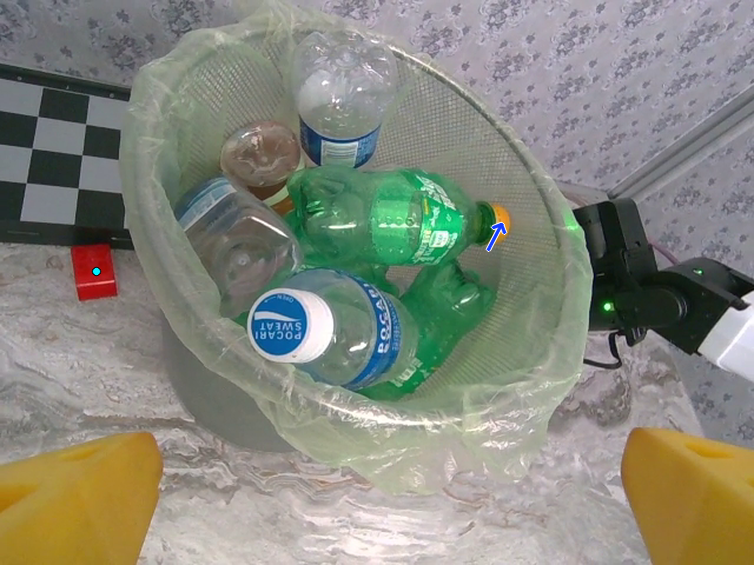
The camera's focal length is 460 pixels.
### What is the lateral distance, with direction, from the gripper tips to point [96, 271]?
Left 0.273 m.

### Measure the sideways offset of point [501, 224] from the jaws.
Right 0.081 m.

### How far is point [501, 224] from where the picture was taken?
0.333 m.

